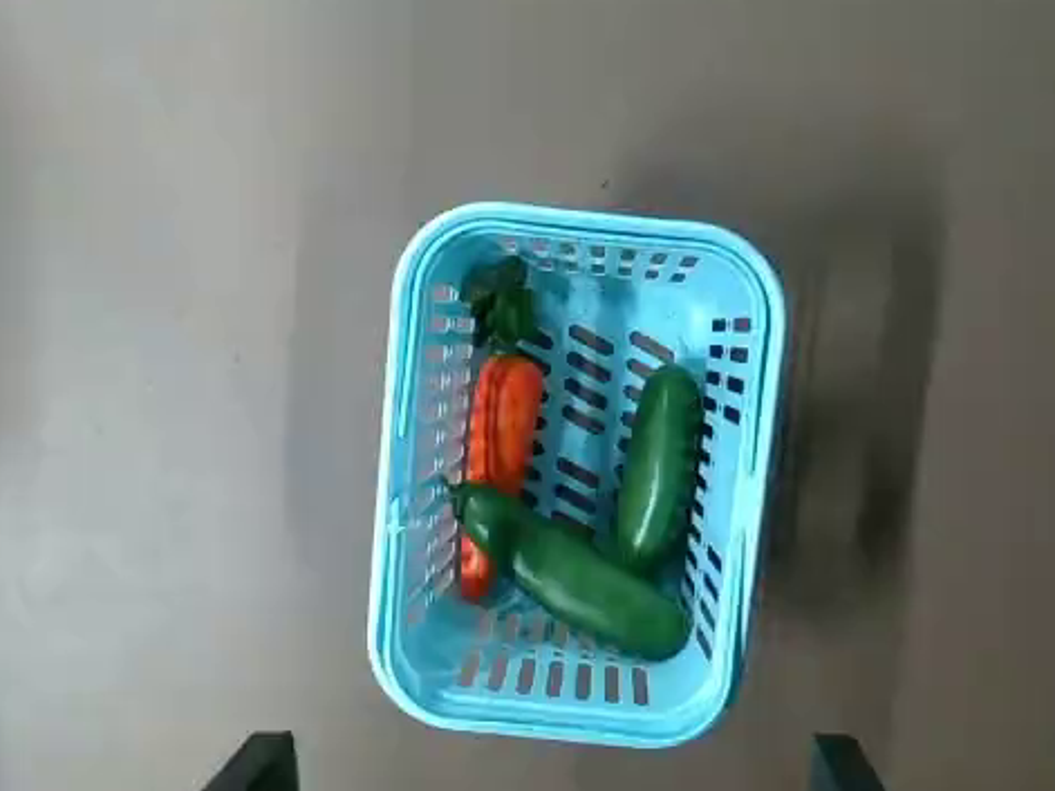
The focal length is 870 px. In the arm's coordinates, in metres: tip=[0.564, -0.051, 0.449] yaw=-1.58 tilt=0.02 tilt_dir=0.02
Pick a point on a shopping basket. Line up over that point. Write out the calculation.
Shopping basket: pixel (561, 471)
Spot straight below the gripper: (598, 455)
Error right in the picture: about -0.025 m
Error up in the picture: about -0.011 m
Picture right, in the arm's axes = (cos(yaw), sin(yaw)) = (cos(-1.58), sin(-1.58)) = (-0.009, -1.000)
Picture up, in the arm's axes = (-sin(yaw), cos(yaw)) = (1.000, -0.009)
Move = error right * picture right + error up * picture up = -0.025 * (-0.009, -1.000) + (-0.011) * (1.000, -0.009) = (-0.011, 0.025) m
Goal = tip + move = (0.564, -0.051) + (-0.011, 0.025) = (0.553, -0.026) m
Length of the move = sqrt((-0.011)^2 + 0.025^2) = 0.027 m
Lined up already (within 0.02 m)? 0.027 >= 0.02, so no
